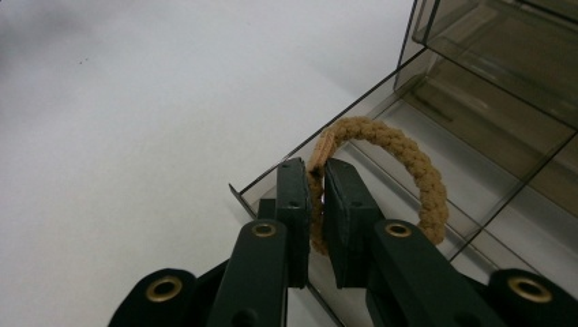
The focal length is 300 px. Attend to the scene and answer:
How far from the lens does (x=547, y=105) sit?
11.2cm

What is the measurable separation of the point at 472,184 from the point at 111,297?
0.181 m

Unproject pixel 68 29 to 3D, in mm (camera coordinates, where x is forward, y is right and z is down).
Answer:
(260, -194, -119)

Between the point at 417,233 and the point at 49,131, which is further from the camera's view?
the point at 49,131

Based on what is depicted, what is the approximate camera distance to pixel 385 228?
68mm

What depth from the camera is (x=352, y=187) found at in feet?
0.272

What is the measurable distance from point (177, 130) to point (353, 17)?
0.149 metres

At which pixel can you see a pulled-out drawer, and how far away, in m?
[488, 210], 0.135 m

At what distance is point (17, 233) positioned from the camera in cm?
16.3

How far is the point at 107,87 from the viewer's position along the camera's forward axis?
8.42 inches

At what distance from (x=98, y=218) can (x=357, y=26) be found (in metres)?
0.206

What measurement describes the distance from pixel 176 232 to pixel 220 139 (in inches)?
2.28

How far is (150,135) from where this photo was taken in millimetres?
185

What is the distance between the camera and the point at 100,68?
0.740 feet

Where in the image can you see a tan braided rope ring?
(409, 164)

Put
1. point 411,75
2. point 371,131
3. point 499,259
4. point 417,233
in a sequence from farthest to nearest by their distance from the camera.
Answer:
point 411,75
point 499,259
point 371,131
point 417,233

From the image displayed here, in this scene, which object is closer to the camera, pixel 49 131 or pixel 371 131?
pixel 371 131

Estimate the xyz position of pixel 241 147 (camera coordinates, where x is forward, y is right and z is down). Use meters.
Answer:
(0.171, -0.027, -0.009)

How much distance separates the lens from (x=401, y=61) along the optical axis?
0.153 meters
